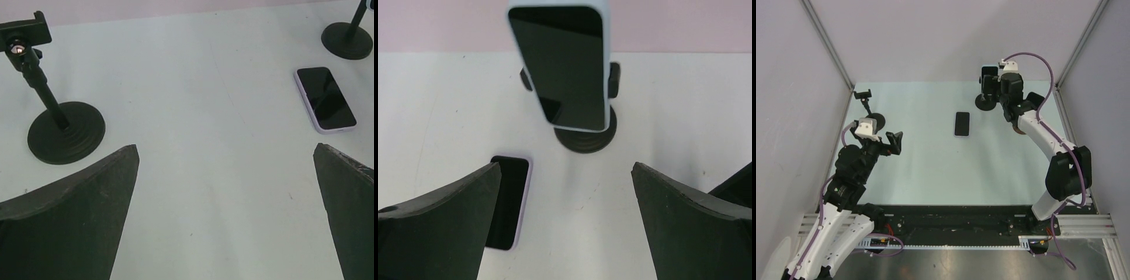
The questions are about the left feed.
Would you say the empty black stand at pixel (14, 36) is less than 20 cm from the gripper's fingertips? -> No.
